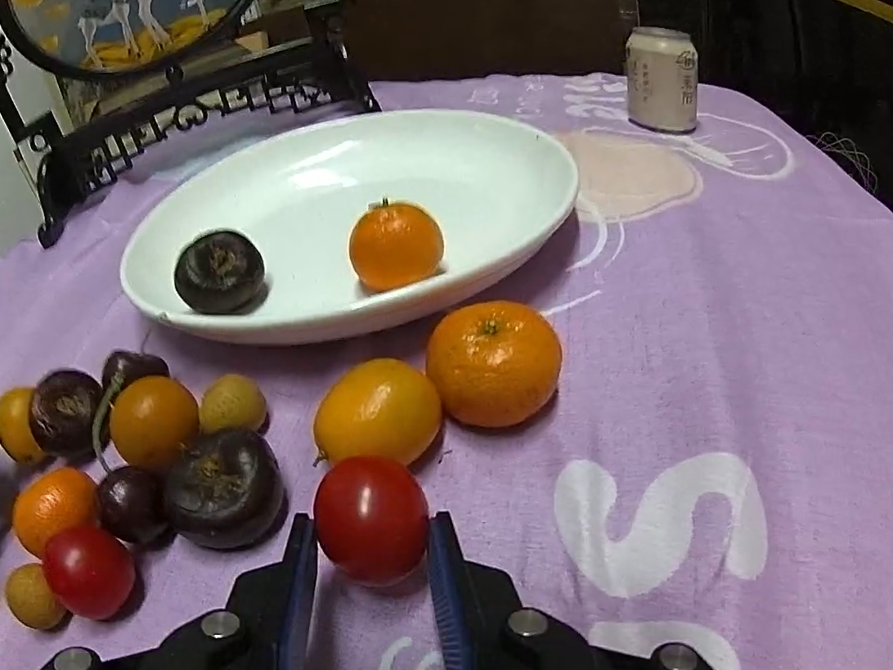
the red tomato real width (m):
0.03
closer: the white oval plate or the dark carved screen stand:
white oval plate
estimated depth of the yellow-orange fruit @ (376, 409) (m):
0.15
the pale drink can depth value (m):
0.30
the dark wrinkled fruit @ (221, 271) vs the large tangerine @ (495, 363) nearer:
large tangerine
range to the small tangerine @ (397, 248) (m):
0.20
